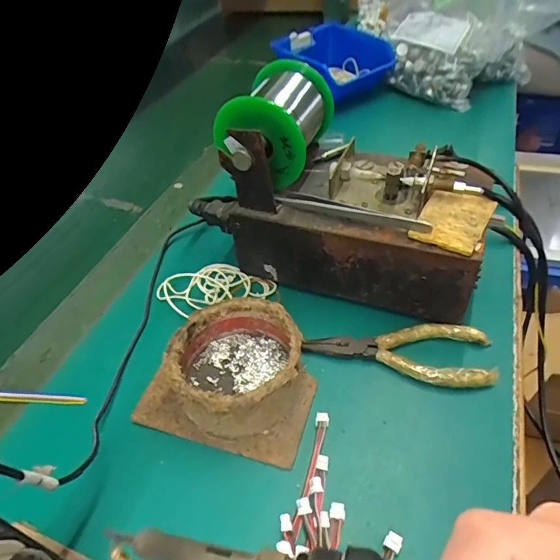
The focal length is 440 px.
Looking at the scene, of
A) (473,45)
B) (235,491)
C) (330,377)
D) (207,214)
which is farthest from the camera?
(473,45)

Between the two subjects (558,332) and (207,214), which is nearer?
(207,214)

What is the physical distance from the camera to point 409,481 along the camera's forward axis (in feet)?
0.811

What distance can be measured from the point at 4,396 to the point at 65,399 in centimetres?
4.3

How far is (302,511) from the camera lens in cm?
23.4

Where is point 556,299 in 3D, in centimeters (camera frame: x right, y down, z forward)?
(50.6, 3.5, 80.5)

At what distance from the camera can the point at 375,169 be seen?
1.117 ft

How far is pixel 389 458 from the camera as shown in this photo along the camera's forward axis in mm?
259

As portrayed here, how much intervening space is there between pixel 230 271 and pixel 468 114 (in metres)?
0.432

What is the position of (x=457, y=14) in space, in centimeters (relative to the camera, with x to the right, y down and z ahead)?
(22.5, -33.7, 55.7)

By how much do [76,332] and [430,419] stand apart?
0.866 feet

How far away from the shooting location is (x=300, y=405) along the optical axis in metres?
0.284

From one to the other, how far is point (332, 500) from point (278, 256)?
0.569ft

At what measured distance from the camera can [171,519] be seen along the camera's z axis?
247 millimetres

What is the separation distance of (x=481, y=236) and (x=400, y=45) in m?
0.410

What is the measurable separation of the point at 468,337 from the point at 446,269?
5.7cm

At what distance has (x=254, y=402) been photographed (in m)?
0.247

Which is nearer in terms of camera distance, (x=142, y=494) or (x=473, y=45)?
(x=142, y=494)

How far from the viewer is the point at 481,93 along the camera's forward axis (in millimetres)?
604

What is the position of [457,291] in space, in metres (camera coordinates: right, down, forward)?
(0.120, 0.008, 0.298)

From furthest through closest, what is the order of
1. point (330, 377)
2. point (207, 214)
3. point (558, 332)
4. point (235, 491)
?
point (558, 332)
point (207, 214)
point (330, 377)
point (235, 491)

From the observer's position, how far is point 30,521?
245mm

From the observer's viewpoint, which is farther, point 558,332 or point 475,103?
point 558,332
